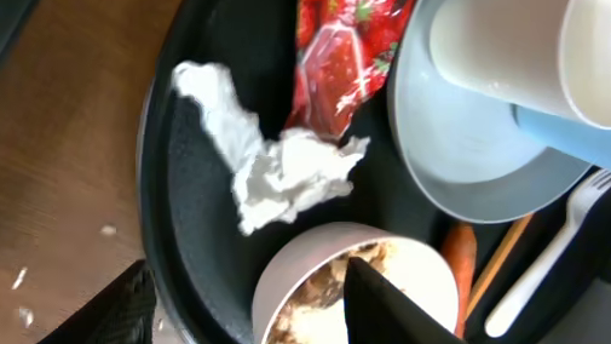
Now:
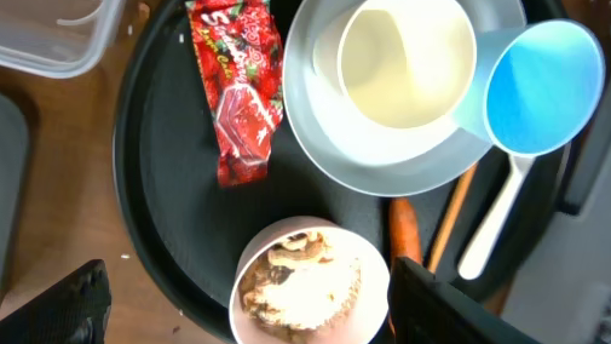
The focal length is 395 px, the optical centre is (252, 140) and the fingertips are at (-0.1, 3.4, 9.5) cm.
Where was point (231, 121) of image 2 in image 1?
[316, 72]
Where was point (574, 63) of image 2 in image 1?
out of view
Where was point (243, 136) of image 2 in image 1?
[322, 97]
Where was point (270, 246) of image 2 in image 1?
[334, 257]
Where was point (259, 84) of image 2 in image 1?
[367, 32]
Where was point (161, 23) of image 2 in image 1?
out of view
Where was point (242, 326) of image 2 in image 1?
out of view
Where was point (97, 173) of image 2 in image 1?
[107, 92]
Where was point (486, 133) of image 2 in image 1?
out of view
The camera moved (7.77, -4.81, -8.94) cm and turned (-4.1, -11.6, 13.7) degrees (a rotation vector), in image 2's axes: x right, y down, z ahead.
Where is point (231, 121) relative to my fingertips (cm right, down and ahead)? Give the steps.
In image 1: (316, 72)
Lens distortion: small
Corrected for the turn = (316, 72) rotated by (4.1, 11.6, -13.7) degrees = (380, 14)
Shift in x = 380 − 231 = 149 px
Pixels from centre = 380 − 252 = 128 px
Depth = (focal length × move right − pixels from centre × move ahead) ÷ shift = (395 × 7.77 − 128 × (-8.94)) ÷ 149 = (3069.15 − (-1144.32)) ÷ 149 = 4213.47 ÷ 149 = 28.3 cm
Right of the camera = (x − centre x) × depth ÷ focal length = (231 − 252) × 28.3 ÷ 395 = -1.5 cm
Down from the camera = (y − centre y) × depth ÷ focal length = (121 − 140) × 28.3 ÷ 395 = -1.4 cm
From the fingertips = (right, down, depth) − fingertips = (-1.5, -1.4, 28.3) − (-0.1, 3.4, 9.5) = (-1.4, -4.8, 18.8) cm
Would closing now pinch that exact spot? no
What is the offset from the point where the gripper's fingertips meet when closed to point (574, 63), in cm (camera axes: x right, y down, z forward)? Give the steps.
In image 1: out of view, so can't triangulate
Estimated depth ≈ 22.8 cm
Right of the camera ≈ 18.9 cm
Down from the camera ≈ -4.5 cm
From the fingertips = (right, down, depth) − fingertips = (18.9, -4.5, 22.8) − (-0.1, 3.4, 9.5) = (19.0, -7.9, 13.3) cm
Would closing now pinch that exact spot? no
